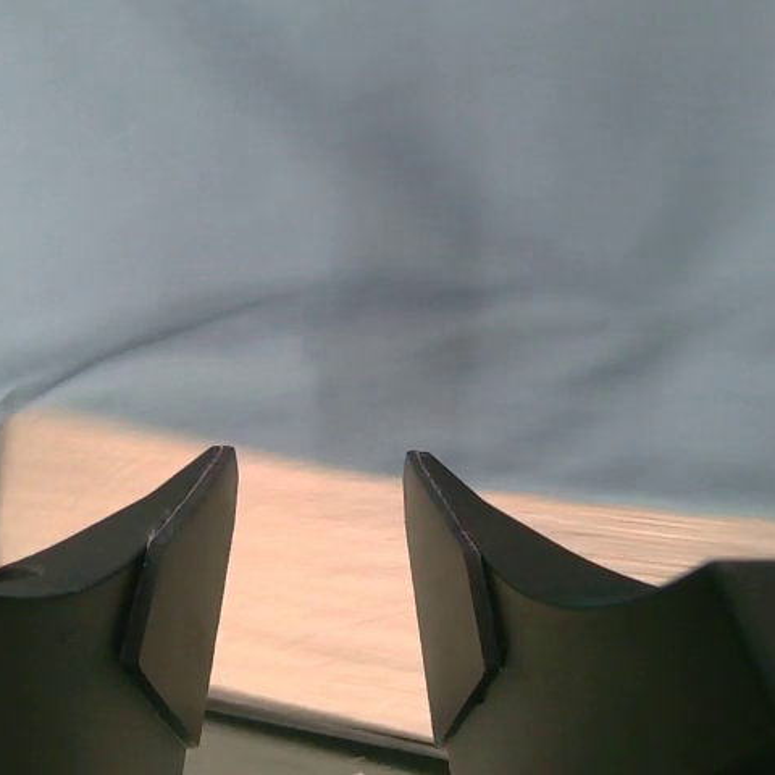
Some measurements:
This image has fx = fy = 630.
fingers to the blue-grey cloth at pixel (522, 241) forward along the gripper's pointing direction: 7.1 centimeters
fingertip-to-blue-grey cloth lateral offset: right by 6.0 centimeters
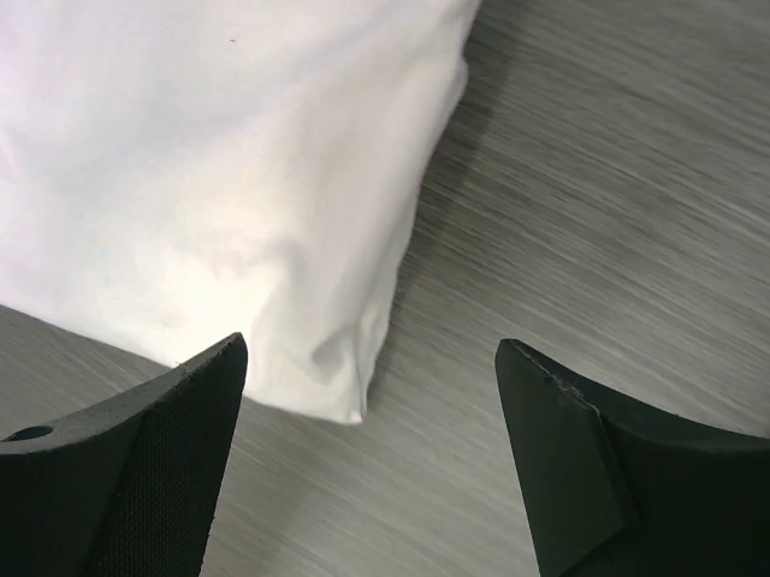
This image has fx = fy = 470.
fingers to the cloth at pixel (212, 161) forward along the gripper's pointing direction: 8.9 centimeters
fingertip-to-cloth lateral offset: left by 6.9 centimeters
